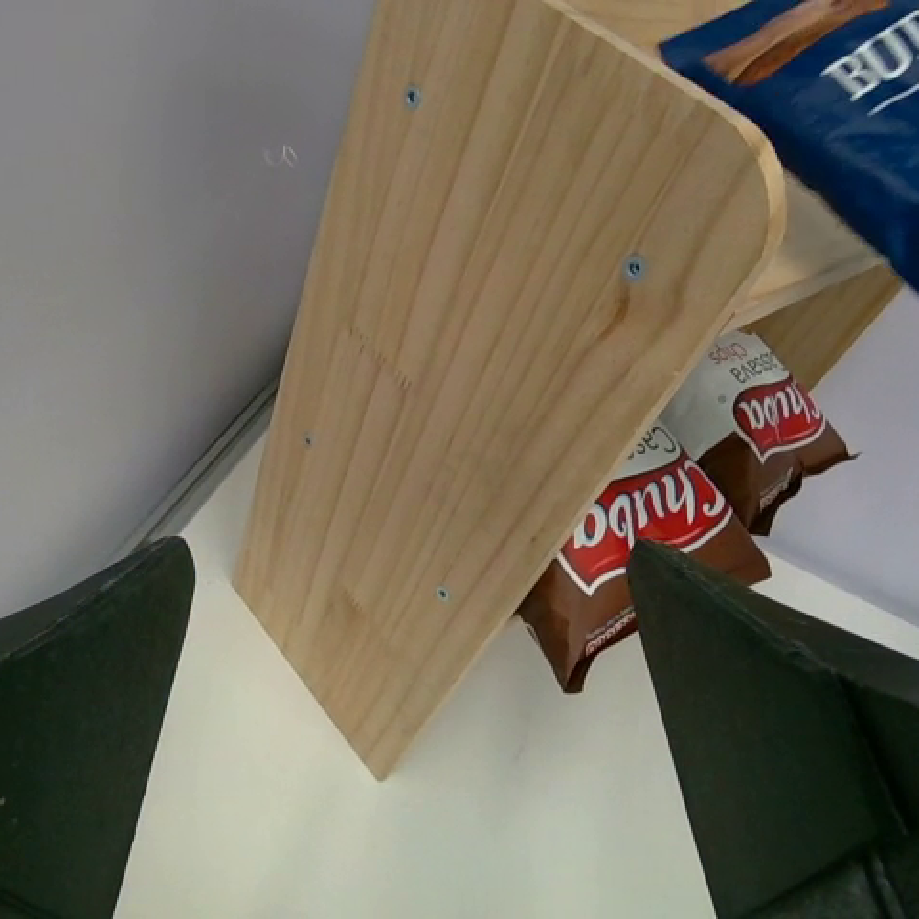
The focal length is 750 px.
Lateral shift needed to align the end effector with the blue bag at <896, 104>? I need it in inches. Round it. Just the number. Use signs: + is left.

-7

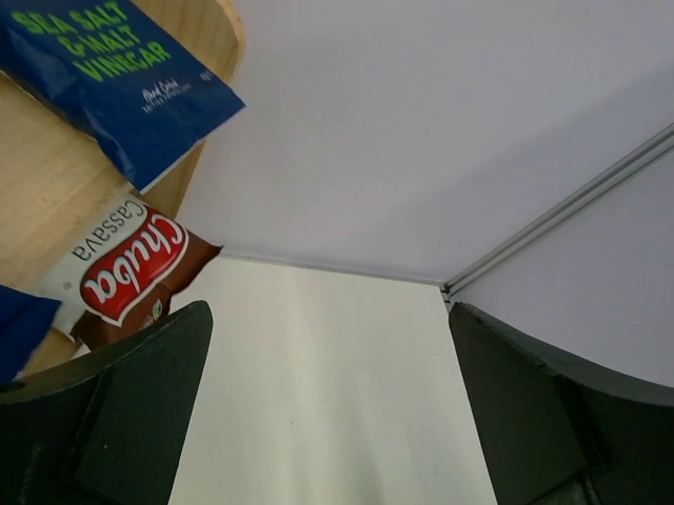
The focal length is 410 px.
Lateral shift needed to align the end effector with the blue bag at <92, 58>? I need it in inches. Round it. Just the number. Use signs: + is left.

5

